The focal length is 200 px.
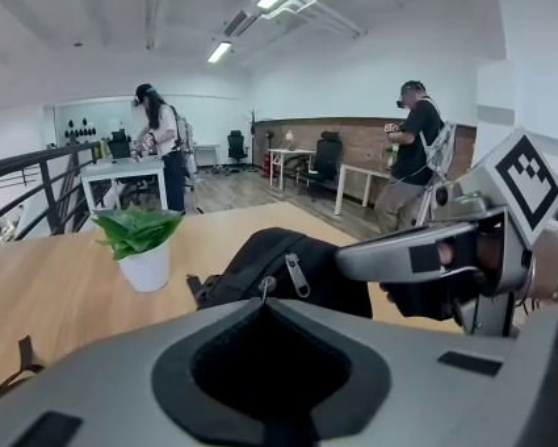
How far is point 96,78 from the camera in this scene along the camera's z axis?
9.801ft

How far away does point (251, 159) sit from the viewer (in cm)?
554.2

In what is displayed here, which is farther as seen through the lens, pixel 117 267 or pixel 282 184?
pixel 282 184

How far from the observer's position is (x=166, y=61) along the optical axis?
143.40 inches

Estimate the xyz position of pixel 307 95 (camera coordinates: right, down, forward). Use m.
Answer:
(0.605, -2.464, 3.376)

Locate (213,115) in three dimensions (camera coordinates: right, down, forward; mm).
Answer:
(-1783, -2990, 4778)

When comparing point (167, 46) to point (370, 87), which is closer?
point (370, 87)

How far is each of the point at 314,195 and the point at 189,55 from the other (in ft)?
16.09

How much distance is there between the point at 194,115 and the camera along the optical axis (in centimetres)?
457.0

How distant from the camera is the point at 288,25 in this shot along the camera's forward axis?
2.67 metres

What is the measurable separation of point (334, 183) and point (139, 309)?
3.62 metres

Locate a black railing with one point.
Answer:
[55, 193]

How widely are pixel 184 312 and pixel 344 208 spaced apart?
303.6 cm

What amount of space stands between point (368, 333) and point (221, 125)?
5.88 m

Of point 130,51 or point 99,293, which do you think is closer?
point 99,293

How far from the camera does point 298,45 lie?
311.2 cm

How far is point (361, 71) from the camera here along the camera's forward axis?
2436 millimetres

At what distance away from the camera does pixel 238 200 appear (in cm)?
307.6
